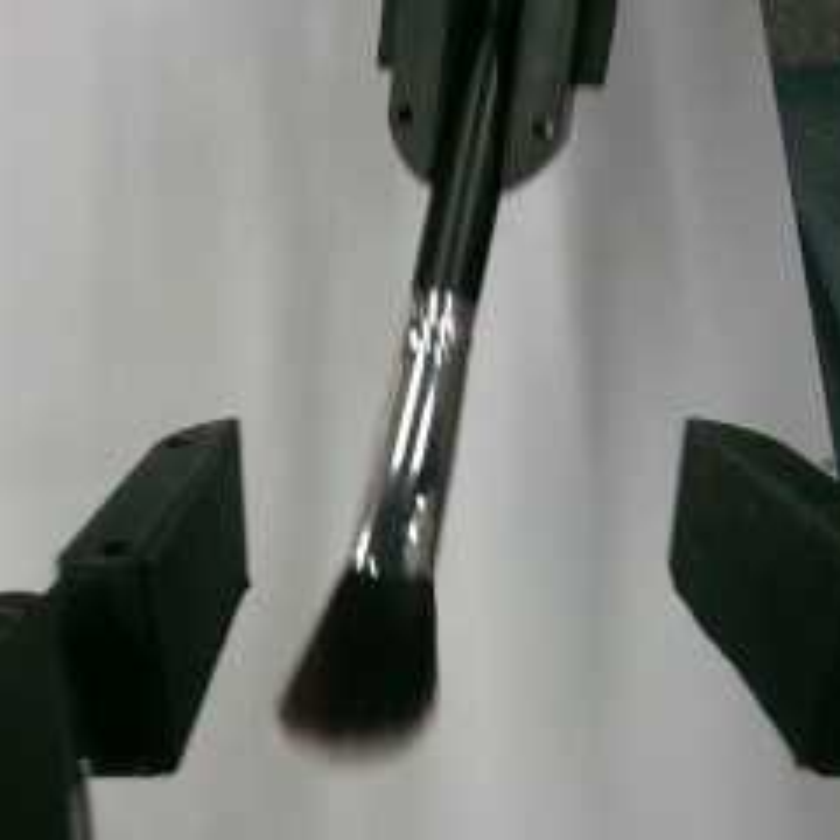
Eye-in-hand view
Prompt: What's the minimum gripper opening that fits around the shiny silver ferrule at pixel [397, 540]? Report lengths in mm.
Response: 12

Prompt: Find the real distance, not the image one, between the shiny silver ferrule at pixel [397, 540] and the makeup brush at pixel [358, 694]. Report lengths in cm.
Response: 2.6

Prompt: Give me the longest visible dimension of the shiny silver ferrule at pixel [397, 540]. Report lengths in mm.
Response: 48

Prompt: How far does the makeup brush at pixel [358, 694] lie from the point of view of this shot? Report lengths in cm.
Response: 12.5

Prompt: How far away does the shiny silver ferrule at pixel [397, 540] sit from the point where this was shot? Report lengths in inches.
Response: 5.0

